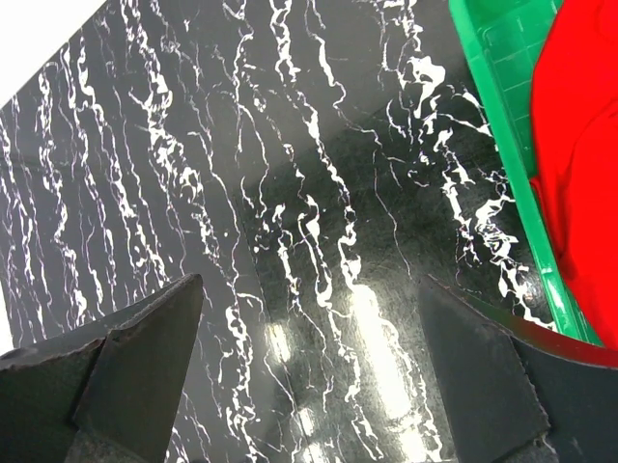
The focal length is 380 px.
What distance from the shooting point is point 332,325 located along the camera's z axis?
403 millimetres

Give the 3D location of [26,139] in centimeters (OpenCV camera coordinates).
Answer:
(-51.7, -17.4, 67.4)

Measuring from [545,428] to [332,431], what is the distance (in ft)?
1.248

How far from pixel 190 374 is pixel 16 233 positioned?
0.475 meters

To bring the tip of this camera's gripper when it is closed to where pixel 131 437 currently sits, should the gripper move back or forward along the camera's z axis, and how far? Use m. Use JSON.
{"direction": "back", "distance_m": 0.057}

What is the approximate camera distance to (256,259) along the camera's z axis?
447 millimetres

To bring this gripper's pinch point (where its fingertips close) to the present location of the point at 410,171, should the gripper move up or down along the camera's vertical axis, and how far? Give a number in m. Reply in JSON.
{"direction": "up", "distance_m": 0.081}

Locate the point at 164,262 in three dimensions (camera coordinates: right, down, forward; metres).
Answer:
(-0.203, 0.037, 0.517)

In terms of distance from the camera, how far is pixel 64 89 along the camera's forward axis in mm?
619

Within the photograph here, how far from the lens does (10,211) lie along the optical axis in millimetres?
706

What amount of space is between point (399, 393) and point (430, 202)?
7.46 inches

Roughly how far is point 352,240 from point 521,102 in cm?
19.4

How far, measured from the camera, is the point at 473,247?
338mm

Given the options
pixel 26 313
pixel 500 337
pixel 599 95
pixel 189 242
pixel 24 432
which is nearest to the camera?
pixel 24 432

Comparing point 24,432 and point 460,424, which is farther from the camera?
point 460,424

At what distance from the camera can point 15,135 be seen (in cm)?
69.2

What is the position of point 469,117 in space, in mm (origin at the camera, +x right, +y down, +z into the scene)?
(141, -106, 337)

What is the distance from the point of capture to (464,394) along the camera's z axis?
105 mm

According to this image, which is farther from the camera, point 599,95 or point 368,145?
point 368,145

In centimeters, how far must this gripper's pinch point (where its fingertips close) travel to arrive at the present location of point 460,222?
23.8

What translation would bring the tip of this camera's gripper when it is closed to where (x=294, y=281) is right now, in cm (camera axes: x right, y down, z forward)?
(-1.8, 3.1, 27.4)

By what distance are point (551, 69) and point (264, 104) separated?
11.21 inches

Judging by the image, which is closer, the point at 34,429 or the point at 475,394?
the point at 34,429

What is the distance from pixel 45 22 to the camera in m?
0.574

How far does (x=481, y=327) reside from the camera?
0.094m

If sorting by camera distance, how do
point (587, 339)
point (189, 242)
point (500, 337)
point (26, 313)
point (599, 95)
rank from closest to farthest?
point (500, 337) < point (599, 95) < point (587, 339) < point (189, 242) < point (26, 313)

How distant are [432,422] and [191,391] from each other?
310mm
